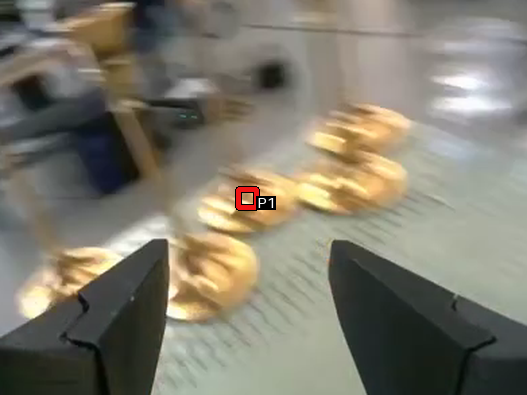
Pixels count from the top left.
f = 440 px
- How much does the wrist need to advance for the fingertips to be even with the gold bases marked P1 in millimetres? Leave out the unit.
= 188
